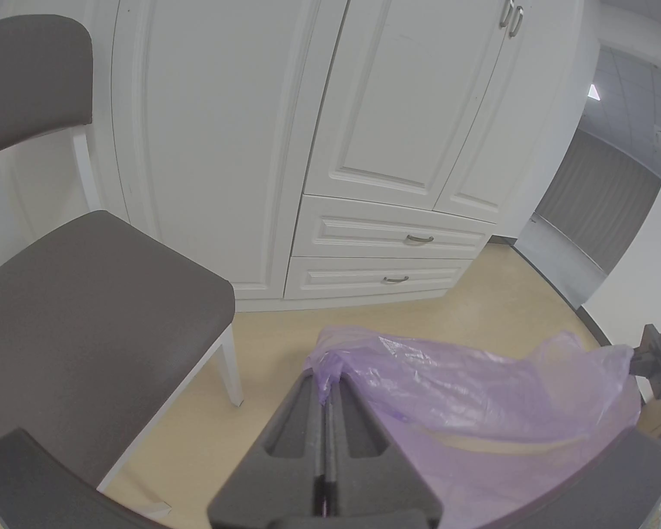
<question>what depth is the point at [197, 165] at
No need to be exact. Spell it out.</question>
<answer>thirty-eight centimetres</answer>
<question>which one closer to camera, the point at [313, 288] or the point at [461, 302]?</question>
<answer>the point at [313, 288]</answer>
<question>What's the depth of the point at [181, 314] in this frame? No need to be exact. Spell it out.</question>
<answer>twenty-one centimetres</answer>
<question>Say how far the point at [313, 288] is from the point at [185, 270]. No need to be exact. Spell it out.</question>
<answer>forty-nine centimetres</answer>
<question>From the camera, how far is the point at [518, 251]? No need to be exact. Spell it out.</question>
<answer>one hundred ninety-eight centimetres</answer>
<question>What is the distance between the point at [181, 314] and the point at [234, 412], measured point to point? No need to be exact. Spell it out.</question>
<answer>forty-four centimetres</answer>
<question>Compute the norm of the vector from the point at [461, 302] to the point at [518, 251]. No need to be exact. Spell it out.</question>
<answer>one hundred sixty-six centimetres</answer>
